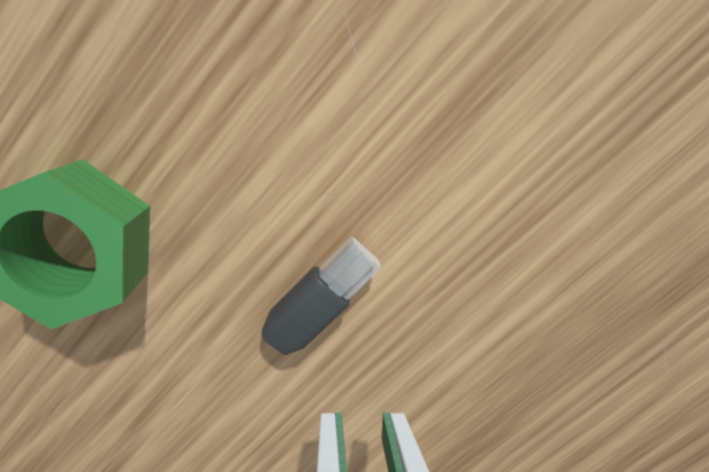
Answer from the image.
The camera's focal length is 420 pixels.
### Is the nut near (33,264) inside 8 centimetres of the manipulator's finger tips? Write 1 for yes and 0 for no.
0

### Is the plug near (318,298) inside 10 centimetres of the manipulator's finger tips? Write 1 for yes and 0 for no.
1

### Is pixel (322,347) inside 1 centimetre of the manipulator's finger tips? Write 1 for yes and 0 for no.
0

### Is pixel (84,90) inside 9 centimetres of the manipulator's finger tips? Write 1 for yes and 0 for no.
0

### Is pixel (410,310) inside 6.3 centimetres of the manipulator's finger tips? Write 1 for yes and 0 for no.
1

